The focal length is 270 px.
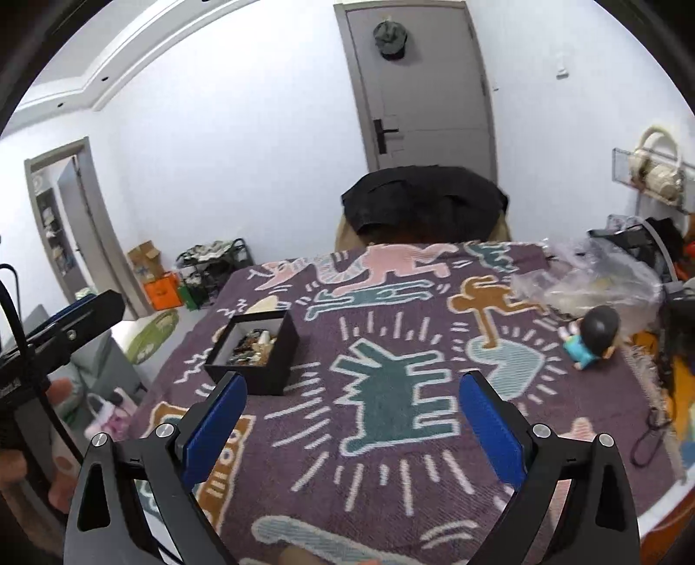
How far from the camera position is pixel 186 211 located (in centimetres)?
184.1

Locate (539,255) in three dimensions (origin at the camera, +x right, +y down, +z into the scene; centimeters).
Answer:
(41.8, -9.7, 48.6)

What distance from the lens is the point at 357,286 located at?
53.0 centimetres

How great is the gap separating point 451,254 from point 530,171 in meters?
1.07

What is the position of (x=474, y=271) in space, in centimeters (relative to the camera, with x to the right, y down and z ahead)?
(24.6, -5.6, 49.4)

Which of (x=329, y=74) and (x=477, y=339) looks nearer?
(x=477, y=339)

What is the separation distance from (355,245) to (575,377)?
0.65m

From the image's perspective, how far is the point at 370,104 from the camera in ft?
4.44

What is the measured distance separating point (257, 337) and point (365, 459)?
0.819 ft

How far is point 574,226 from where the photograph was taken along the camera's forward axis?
0.80 meters

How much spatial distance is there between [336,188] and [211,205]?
100.8cm

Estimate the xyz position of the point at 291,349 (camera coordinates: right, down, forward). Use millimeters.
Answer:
(-89, 74, 385)

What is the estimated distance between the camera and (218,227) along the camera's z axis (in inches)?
75.21

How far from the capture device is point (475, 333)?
14.22 inches

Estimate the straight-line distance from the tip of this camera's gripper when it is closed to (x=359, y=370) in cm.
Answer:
22.7

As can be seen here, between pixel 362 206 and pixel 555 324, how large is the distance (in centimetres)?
58.6

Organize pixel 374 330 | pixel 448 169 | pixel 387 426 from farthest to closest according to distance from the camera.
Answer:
pixel 448 169, pixel 374 330, pixel 387 426

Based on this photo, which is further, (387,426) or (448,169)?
(448,169)

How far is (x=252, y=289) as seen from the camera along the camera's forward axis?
601 mm

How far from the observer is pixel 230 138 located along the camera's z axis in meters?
1.51

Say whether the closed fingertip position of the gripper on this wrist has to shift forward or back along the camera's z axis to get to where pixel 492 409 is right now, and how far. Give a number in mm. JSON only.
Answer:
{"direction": "back", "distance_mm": 49}

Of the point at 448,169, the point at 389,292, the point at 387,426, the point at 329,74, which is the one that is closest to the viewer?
the point at 387,426

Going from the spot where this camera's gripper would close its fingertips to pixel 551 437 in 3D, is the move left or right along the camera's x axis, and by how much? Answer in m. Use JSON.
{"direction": "right", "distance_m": 0.061}

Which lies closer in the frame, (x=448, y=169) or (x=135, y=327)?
(x=448, y=169)

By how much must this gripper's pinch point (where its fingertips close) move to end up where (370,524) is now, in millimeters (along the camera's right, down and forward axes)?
(16, 169, 50)

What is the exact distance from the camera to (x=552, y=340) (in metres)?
0.31

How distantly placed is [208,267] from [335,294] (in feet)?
5.91
